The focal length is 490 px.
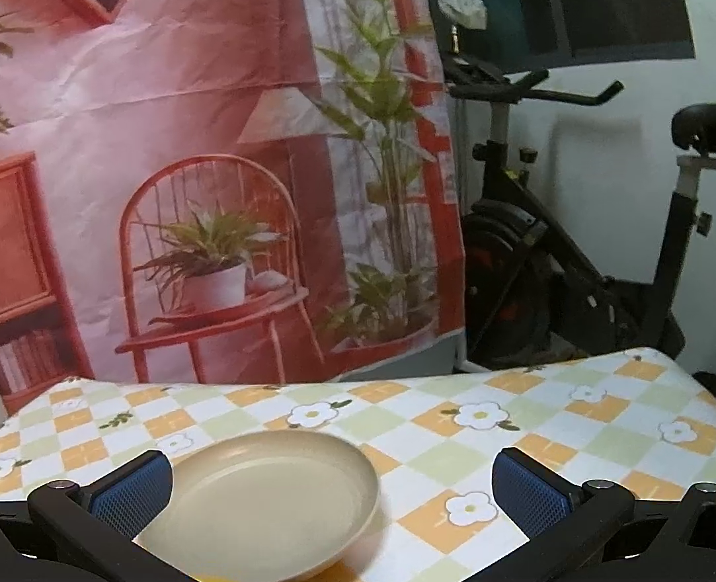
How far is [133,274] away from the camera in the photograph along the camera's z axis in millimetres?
938

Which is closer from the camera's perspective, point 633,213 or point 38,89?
point 38,89

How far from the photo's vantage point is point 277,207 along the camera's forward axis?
1.099 meters

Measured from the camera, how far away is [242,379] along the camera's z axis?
1111mm

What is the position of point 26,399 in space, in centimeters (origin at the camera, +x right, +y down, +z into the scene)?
(-67.7, 20.7, 82.5)

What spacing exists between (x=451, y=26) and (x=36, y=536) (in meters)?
1.977

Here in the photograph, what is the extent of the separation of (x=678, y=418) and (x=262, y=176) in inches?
36.55

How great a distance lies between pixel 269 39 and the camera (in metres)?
1.013

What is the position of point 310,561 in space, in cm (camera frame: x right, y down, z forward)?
(-3.2, 18.7, 30.5)

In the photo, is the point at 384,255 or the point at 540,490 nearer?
the point at 540,490

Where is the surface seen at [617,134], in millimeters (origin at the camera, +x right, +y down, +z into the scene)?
(769, -477, 1268)

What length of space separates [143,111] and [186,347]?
1.692ft

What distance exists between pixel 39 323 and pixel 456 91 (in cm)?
110.0

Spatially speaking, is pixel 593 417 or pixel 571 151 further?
pixel 571 151

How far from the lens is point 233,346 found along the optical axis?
3.572 ft

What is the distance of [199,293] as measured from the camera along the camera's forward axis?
102.7 centimetres

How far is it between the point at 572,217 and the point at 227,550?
1475 mm

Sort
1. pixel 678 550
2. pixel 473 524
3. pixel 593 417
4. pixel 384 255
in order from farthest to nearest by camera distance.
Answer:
pixel 384 255, pixel 593 417, pixel 473 524, pixel 678 550

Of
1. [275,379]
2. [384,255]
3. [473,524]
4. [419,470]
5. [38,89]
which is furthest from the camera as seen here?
[384,255]

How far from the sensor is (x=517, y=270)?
53.07 inches

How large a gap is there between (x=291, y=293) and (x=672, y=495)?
953mm

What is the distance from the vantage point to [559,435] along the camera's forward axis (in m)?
0.418

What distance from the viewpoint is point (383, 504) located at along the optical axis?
1.199ft
